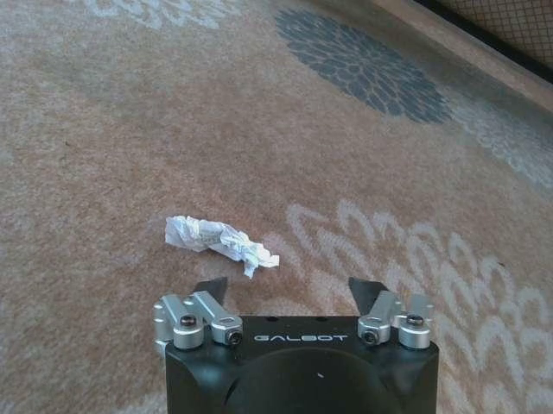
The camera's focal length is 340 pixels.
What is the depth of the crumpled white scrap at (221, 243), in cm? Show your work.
True size ~ 7.6 cm
Opposite edges: (166, 221), (275, 266)
Size in the image = sqrt((275 - 166)**2 + (266 - 221)**2) = 118 px
Distance from the camera = focal length * true size / size in the image = 340 * 7.6 / 118 = 21.9 cm
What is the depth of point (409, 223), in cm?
34.9
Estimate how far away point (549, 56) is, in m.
1.324
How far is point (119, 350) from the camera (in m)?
0.174
